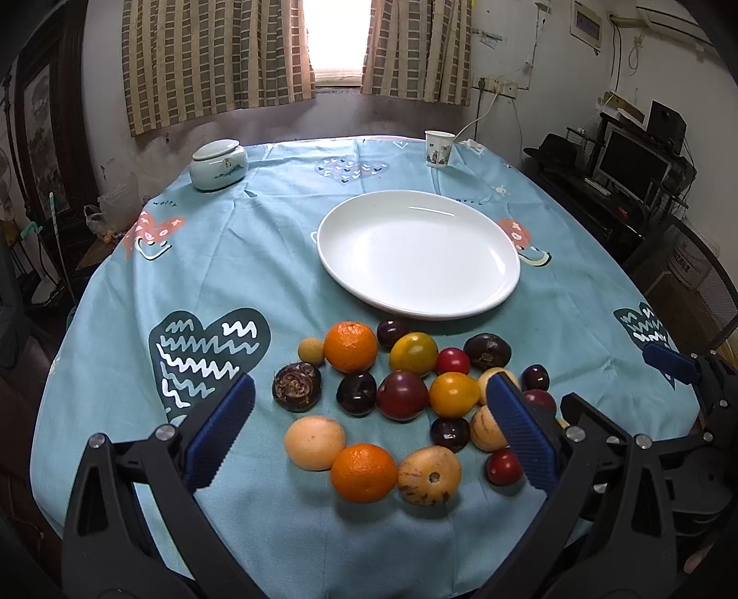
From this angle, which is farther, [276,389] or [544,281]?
[544,281]

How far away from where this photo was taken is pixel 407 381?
0.679 ft

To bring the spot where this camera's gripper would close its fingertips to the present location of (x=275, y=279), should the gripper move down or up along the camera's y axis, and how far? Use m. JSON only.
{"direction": "up", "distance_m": 0.051}

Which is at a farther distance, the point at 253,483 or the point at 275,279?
the point at 275,279

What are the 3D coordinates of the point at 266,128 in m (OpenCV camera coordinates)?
(-0.455, -0.730, 1.048)

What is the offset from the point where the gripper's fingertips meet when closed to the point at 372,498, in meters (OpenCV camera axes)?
(0.003, 0.103, 0.022)

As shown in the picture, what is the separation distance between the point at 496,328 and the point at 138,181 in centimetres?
161.3

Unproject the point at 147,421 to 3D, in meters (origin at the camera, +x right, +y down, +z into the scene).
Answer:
(-0.210, 0.122, 0.186)

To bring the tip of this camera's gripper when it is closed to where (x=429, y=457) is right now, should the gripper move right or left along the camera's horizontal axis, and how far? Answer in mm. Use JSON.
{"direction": "right", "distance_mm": 42}

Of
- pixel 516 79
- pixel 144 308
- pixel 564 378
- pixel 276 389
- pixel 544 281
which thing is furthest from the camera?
pixel 516 79

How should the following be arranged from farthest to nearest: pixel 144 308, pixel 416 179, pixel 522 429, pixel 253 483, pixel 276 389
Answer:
pixel 416 179, pixel 144 308, pixel 276 389, pixel 253 483, pixel 522 429

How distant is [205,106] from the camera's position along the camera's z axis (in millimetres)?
854

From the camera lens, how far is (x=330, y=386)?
9.27 inches

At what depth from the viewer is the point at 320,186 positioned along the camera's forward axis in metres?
0.515

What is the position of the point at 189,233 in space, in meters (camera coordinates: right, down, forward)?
(-0.294, -0.097, 0.392)

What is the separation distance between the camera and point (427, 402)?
208mm

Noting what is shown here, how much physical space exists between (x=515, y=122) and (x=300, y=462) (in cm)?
158.9

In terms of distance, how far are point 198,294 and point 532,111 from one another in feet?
5.309

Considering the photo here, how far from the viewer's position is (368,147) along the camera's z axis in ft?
2.226

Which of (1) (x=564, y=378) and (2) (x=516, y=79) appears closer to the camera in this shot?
(1) (x=564, y=378)

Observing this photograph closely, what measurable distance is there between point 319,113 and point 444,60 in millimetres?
583

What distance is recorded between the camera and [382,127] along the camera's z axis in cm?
112.9

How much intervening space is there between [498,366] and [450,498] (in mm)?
121

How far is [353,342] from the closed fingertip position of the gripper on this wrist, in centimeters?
9.9

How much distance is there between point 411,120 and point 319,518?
53.90 inches

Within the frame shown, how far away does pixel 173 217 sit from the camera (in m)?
0.424

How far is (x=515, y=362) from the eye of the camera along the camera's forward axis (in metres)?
0.256
